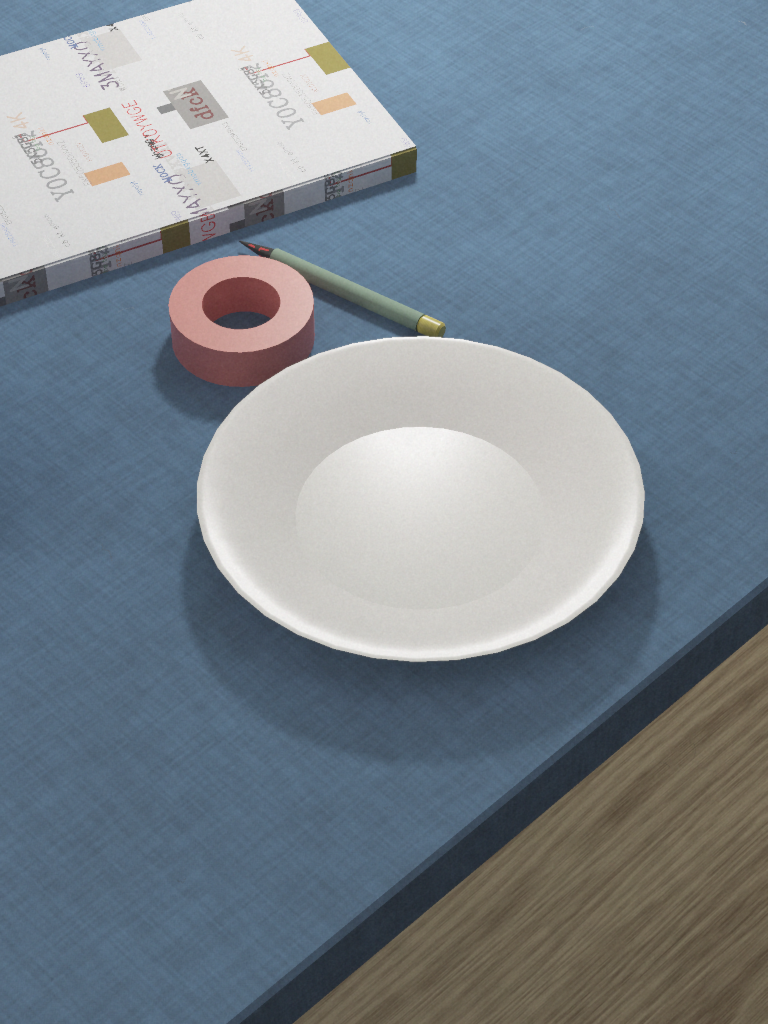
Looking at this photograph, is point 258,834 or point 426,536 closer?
point 258,834

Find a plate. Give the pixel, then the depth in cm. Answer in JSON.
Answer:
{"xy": [420, 499], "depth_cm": 88.0}

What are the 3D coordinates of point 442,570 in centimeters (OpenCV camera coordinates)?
(2.2, 2.2, 85.5)

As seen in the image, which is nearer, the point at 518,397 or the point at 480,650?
the point at 480,650

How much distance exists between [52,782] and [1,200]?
0.993 ft

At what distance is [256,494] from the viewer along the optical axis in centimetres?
87.2

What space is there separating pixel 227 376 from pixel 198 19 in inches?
9.26

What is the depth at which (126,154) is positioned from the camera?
3.310 feet

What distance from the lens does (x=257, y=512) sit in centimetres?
86.6

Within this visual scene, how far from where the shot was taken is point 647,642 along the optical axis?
2.743 ft

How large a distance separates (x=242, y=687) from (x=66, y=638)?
6.9 cm

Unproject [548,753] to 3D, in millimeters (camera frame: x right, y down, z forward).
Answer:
(57, 84, 802)

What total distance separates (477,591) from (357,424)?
0.096 meters

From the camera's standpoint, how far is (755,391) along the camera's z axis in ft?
3.036

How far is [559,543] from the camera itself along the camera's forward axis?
859 millimetres

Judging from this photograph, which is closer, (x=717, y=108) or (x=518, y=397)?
(x=518, y=397)

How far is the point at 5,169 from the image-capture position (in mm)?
1002

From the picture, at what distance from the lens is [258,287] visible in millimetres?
948
